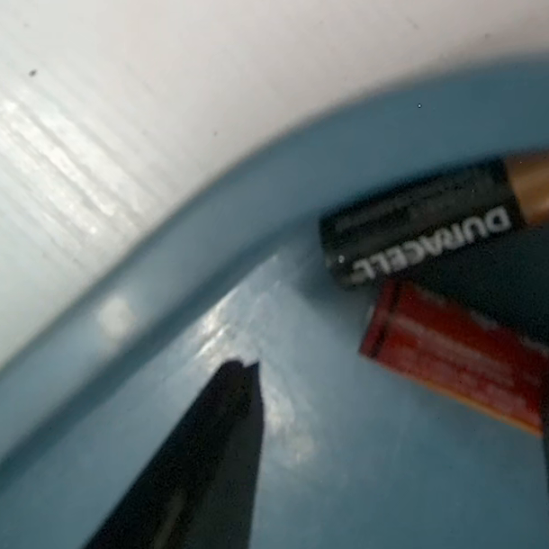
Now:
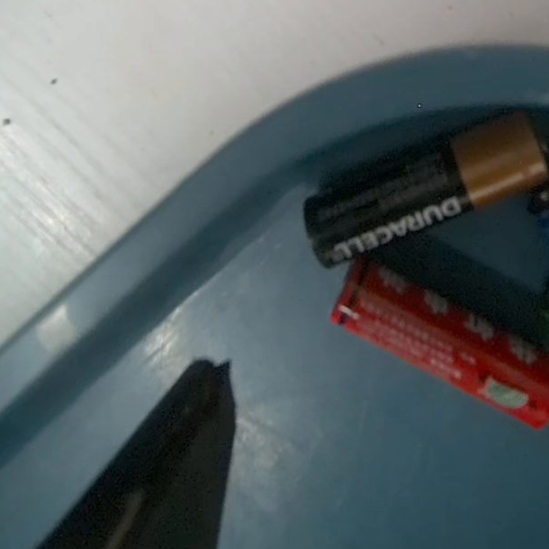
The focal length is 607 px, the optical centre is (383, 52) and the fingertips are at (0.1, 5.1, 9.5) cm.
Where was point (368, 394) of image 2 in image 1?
[401, 433]
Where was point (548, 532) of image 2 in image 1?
out of view
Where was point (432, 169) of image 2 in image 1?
[475, 175]
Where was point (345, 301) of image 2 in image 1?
[373, 330]
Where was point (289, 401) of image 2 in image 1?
[310, 440]
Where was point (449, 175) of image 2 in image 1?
[496, 184]
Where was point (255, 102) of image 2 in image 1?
[266, 99]
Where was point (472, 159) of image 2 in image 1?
[526, 167]
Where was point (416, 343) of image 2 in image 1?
[458, 373]
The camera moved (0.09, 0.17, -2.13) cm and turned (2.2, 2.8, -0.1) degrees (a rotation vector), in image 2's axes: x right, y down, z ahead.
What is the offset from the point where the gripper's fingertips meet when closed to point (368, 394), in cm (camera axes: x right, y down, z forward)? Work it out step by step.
In image 1: (401, 433)
Lens distortion: small
Without the rotation = (401, 433) rotated by (-2.2, -2.8, 0.1) degrees = (371, 466)
Disparity in y = 466 - 394 = 72 px
Pixels from centre = 466 - 52 = 414 px
Depth = (focal length * move down - pixels from centre * move ahead) / disparity = (607 * 0.17 - 414 * (-2.13)) / 72 = (103.19 - (-881.82)) / 72 = 985.01 / 72 = 13.7 cm
Right of the camera ≈ -0.3 cm
Down from the camera ≈ 7.2 cm
From the fingertips = (right, down, depth) - fingertips = (-0.3, 7.2, 13.7) - (0.1, 5.1, 9.5) = (-0.4, 2.1, 4.2) cm
Between the fingers? no
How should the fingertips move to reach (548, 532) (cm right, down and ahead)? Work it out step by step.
In image 1: out of view, so can't triangulate
Depth by eye ≈ 13.5 cm
Right of the camera ≈ 3.7 cm
Down from the camera ≈ 10.0 cm
From the fingertips = (right, down, depth) - fingertips = (3.7, 10.0, 13.5) - (0.1, 5.1, 9.5) = (3.6, 4.9, 4.0) cm
Between the fingers? no
